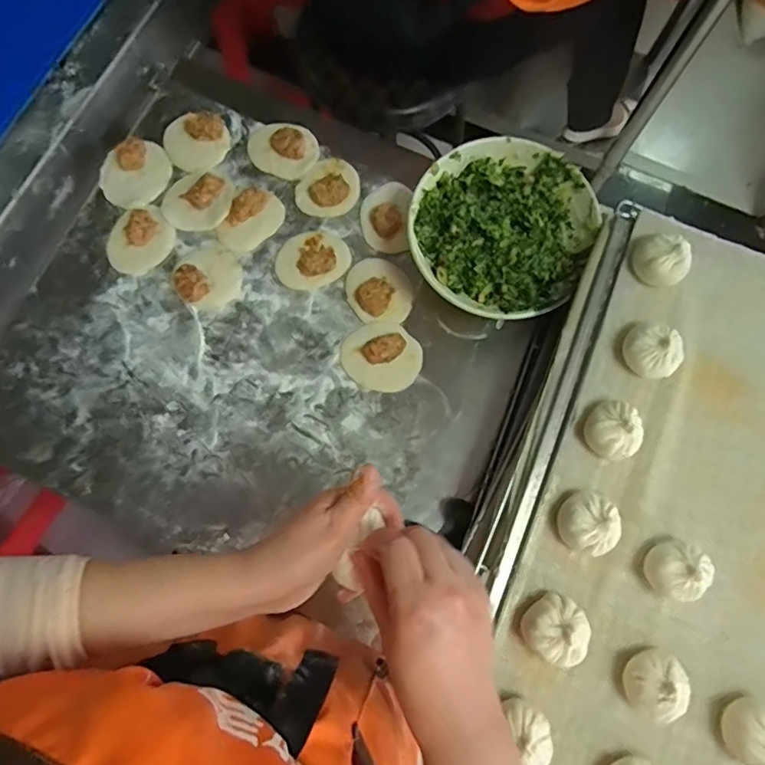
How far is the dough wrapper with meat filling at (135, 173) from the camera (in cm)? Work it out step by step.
Endpoints: (99, 172), (173, 172)
Actual size ≈ 9.9 cm
Size in the image = 173 - 99 = 74 px
Focal length ≈ 520 px
Depth = focal length · actual size / size in the image = 520 · 9.9 / 74 = 69.6 cm
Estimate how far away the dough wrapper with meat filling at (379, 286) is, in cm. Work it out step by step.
Endpoints: (345, 290), (412, 290)
Actual size ≈ 8.7 cm
Size in the image = 412 - 345 = 67 px
Depth = focal length · actual size / size in the image = 520 · 8.7 / 67 = 67.5 cm
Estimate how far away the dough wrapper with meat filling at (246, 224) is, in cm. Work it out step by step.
Endpoints: (270, 191), (232, 252)
Actual size ≈ 9.4 cm
Size in the image = √((270 - 232)² + (252 - 191)²) = 72 px
Depth = focal length · actual size / size in the image = 520 · 9.4 / 72 = 67.9 cm
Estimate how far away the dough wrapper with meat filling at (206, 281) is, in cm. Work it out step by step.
Endpoints: (171, 277), (243, 277)
Actual size ≈ 9.2 cm
Size in the image = 243 - 171 = 72 px
Depth = focal length · actual size / size in the image = 520 · 9.2 / 72 = 66.4 cm
